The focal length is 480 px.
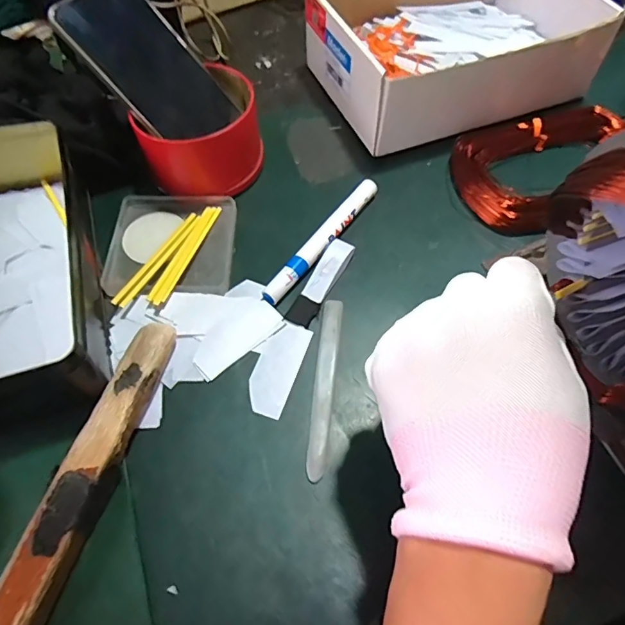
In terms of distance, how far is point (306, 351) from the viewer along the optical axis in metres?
0.347

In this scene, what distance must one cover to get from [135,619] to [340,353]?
19.9 centimetres

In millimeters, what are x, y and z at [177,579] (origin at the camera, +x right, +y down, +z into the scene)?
(-78, 153, 274)

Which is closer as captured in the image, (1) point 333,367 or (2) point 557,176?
(1) point 333,367

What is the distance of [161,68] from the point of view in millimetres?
393

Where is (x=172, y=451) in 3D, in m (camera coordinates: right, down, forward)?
(-0.091, 0.091, 0.311)

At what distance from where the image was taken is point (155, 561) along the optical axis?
0.278m

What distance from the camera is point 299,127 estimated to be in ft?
1.528

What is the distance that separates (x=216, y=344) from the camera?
34.9cm

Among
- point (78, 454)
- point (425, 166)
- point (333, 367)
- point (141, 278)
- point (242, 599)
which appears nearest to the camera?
point (242, 599)

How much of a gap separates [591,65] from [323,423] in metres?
0.431

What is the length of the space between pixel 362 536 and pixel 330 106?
400mm

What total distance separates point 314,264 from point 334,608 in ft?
0.756

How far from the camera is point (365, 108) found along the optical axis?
1.404 ft

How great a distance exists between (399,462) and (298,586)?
10.6 cm

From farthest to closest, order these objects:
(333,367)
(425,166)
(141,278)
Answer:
1. (425,166)
2. (141,278)
3. (333,367)

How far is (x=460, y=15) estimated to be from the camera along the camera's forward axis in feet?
1.707

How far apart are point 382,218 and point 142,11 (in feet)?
0.839

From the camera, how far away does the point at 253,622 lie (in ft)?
0.841

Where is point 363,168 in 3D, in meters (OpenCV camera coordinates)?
(0.047, -0.133, 0.441)

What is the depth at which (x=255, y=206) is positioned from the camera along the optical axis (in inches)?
16.44

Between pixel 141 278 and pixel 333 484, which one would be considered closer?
pixel 333 484
